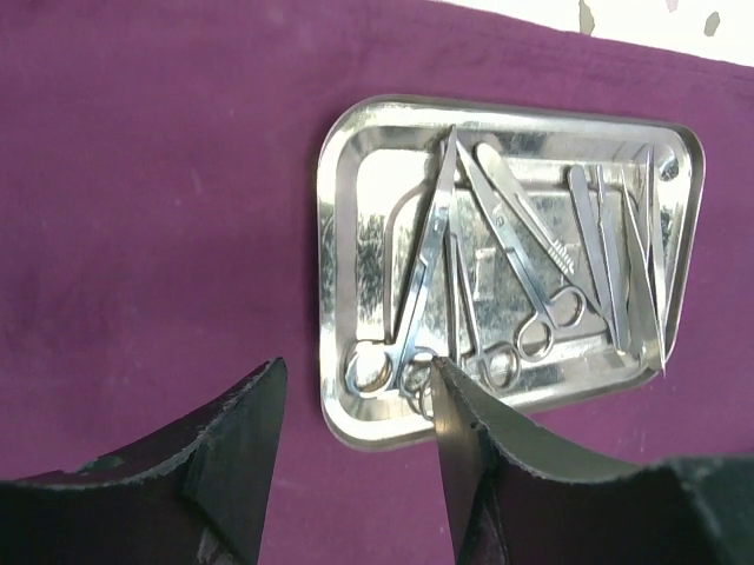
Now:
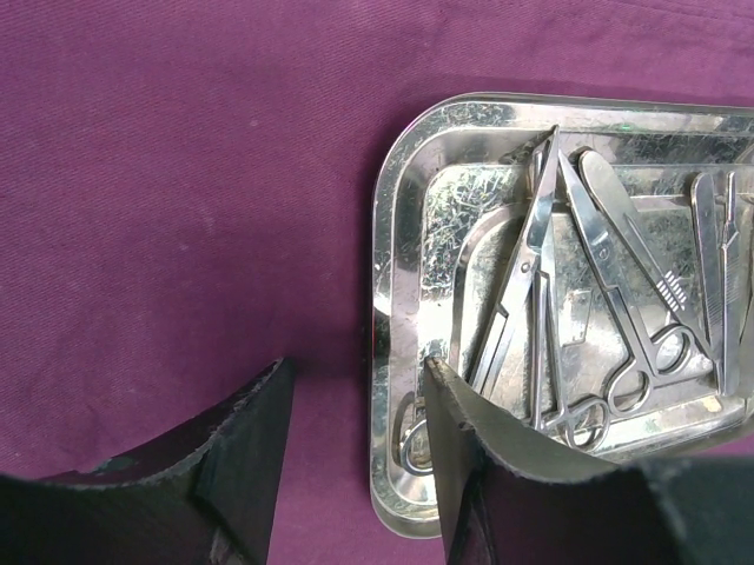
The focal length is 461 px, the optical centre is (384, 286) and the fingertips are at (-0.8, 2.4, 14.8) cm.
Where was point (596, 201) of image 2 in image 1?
[491, 182]
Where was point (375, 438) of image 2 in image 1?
[324, 365]
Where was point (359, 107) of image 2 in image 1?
[306, 105]
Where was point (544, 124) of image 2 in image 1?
[446, 122]
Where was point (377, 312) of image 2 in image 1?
[323, 256]
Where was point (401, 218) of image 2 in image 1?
[340, 188]
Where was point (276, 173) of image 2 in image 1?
[243, 147]
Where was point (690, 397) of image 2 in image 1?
[590, 350]
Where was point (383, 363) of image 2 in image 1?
[329, 299]
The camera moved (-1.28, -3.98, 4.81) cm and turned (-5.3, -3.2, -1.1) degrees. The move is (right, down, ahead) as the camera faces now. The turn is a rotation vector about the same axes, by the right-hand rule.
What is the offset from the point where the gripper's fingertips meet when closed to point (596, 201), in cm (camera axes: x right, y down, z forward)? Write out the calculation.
Match in image 1: (491, 182)
Lens distortion: small
With the camera's turn undone = (491, 182) rotated by (5.3, 3.2, 1.1) degrees = (524, 137)
Parallax in x = 524 - 596 = -72 px
Pixels from centre = 524 - 384 = 140 px
Depth = (focal length * move right - pixels from centre * move ahead) / parallax = (461 * (-1.28) - 140 * 4.81) / (-72) = (-590.08 - 673.4) / (-72) = -1263.48 / (-72) = 17.5 cm
Right of the camera = (x - centre x) * depth / focal length = (596 - 384) * 17.5 / 461 = 8.0 cm
Down from the camera = (y - centre y) * depth / focal length = (201 - 286) * 17.5 / 461 = -3.2 cm
From the fingertips = (right, down, depth) - fingertips = (8.0, -3.2, 17.5) - (-0.8, 2.4, 14.8) = (8.8, -5.6, 2.7) cm
Between the fingers? no
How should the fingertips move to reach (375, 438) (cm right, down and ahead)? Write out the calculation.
Match in image 1: (324, 365)
Lens distortion: small
With the camera's turn undone = (324, 365) rotated by (5.3, 3.2, 1.1) degrees = (349, 320)
Parallax in y = 320 - 438 = -118 px
Pixels from centre = 320 - 286 = 34 px
Depth = (focal length * move down - pixels from centre * move ahead) / parallax = (461 * (-3.98) - 34 * 4.81) / (-118) = (-1834.78 - 163.54) / (-118) = -1998.32 / (-118) = 16.9 cm
Right of the camera = (x - centre x) * depth / focal length = (375 - 384) * 16.9 / 461 = -0.3 cm
Down from the camera = (y - centre y) * depth / focal length = (438 - 286) * 16.9 / 461 = 5.6 cm
From the fingertips = (right, down, depth) - fingertips = (-0.3, 5.6, 16.9) - (-0.8, 2.4, 14.8) = (0.5, 3.2, 2.1) cm
Between the fingers? no
